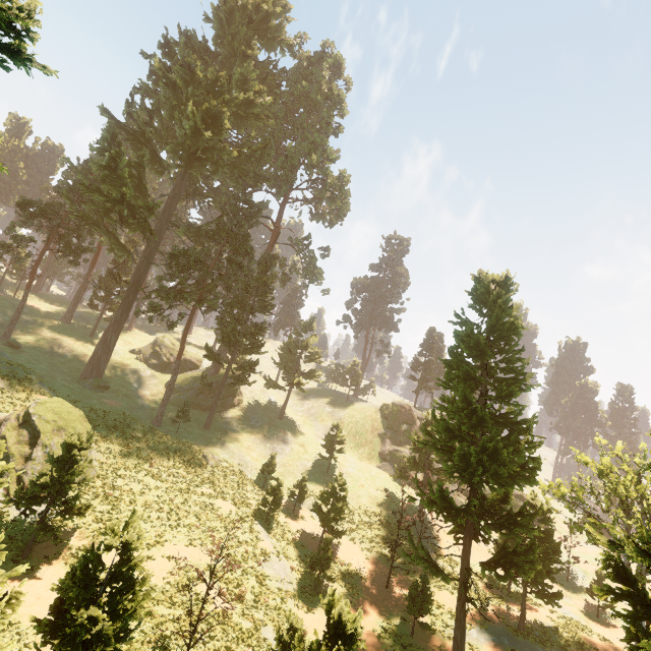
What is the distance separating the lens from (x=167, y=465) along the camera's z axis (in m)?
29.0

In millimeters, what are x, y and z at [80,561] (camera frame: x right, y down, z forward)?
(-7369, 7124, 9805)

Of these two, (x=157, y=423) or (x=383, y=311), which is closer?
(x=157, y=423)

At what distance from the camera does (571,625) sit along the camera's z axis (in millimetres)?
24922

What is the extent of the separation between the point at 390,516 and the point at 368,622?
14488mm

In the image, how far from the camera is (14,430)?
19.6 m

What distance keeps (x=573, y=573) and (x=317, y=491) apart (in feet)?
97.0

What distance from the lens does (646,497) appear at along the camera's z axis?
67.2ft

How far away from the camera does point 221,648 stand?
14.5 metres

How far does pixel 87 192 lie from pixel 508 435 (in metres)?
42.3

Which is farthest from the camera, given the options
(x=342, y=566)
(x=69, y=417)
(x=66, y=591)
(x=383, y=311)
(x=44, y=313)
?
(x=383, y=311)

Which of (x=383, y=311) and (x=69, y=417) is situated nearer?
(x=69, y=417)

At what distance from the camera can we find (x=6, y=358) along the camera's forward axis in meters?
30.4

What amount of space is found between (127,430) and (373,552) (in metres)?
25.2

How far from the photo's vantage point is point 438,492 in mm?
17812

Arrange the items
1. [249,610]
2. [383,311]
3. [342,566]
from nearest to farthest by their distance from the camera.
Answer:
[249,610]
[342,566]
[383,311]

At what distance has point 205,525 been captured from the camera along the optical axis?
23234mm

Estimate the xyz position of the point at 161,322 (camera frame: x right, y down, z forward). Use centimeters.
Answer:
(-3262, -50, 6462)

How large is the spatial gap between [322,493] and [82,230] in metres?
42.9

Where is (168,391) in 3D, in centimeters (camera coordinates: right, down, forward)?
(-1759, 734, 3644)

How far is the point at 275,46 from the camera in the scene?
4806cm

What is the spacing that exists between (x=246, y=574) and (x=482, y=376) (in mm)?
19723

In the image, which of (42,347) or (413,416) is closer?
(42,347)
